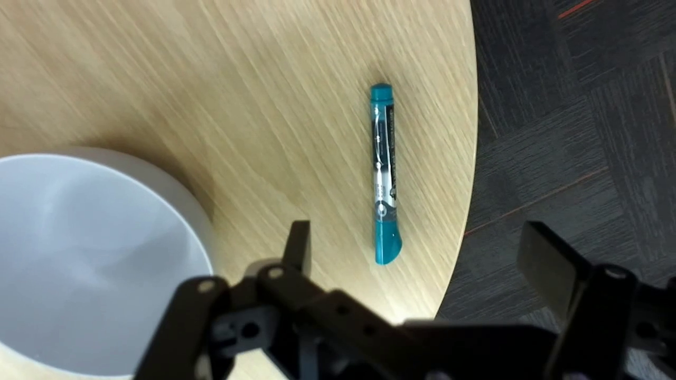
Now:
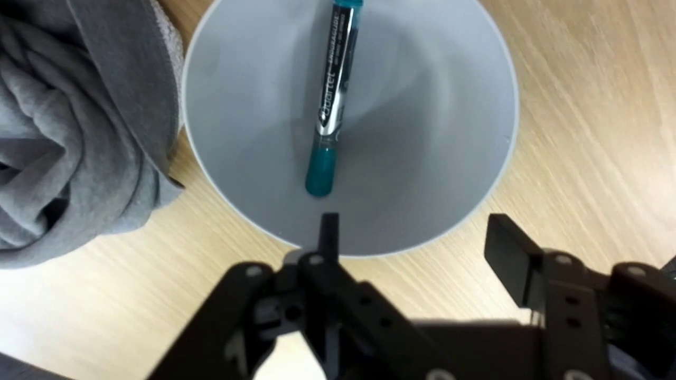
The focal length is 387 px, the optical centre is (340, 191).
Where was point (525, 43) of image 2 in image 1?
[256, 201]
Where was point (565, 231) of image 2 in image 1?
hidden
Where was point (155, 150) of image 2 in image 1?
out of view
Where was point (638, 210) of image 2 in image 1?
hidden
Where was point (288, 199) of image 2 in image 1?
[54, 318]
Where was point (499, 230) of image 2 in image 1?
on the gripper
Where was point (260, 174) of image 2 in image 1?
[25, 297]
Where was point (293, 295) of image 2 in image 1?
on the gripper
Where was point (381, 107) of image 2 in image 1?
[148, 241]
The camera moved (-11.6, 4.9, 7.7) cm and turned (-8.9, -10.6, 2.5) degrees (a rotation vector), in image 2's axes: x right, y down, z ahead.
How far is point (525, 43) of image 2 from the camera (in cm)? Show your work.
In image 1: (256, 201)
Lens distortion: small
With the camera's turn undone = (256, 201) rotated by (8.9, 10.6, -2.5) degrees = (328, 143)
Shift in x = 328 - 525 = -197 px
Pixels from centre = 328 - 340 = -12 px
Depth = (focal length * move right - pixels from centre * move ahead) / shift = (387 * (-11.6) - (-12) * 7.7) / (-197) = (-4489.2 - (-92.4)) / (-197) = -4396.8 / (-197) = 22.3 cm
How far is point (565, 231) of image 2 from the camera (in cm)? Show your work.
In image 1: hidden, so can't triangulate
Depth by eye ~ 29.3 cm
